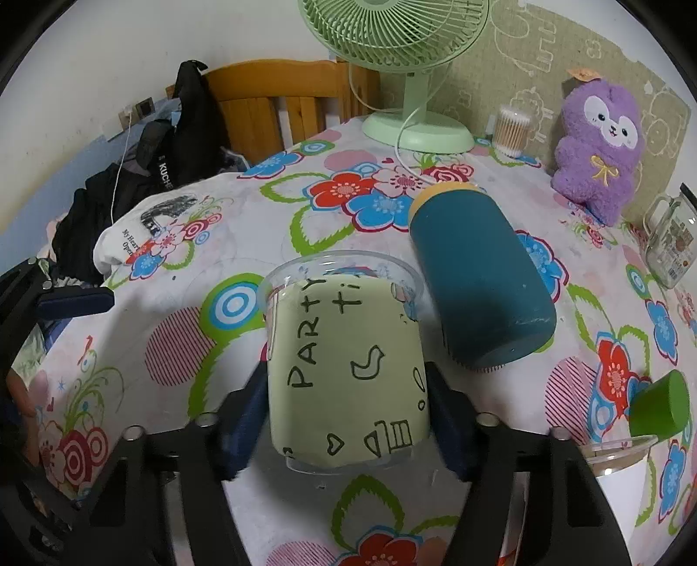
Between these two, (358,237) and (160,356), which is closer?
(160,356)

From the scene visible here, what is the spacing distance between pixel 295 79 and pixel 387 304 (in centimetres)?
60.8

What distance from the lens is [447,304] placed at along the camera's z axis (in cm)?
13.1

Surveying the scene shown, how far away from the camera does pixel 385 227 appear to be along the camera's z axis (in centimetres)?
21.2

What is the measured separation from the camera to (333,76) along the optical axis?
0.392 metres

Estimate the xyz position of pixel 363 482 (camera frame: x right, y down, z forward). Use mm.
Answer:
(8, 90, 108)

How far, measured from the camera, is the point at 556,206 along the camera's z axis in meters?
0.242

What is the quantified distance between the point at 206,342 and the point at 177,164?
73.3 cm

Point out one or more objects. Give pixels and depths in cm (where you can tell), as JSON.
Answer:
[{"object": "clear plastic cup", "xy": [348, 365]}, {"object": "teal bottle", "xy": [474, 278], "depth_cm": 11.9}, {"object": "green cup", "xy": [657, 405]}]

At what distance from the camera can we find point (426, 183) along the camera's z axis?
254mm

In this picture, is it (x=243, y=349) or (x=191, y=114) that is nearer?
(x=243, y=349)

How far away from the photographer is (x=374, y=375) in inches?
3.15

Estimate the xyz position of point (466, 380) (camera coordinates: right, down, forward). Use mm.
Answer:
(68, 47, 136)

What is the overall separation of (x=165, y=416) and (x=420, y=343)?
15.2 centimetres

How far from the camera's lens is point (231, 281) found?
185 mm

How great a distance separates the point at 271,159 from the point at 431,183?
20.1 cm

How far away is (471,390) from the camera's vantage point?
0.132 meters

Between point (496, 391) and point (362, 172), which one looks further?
point (362, 172)
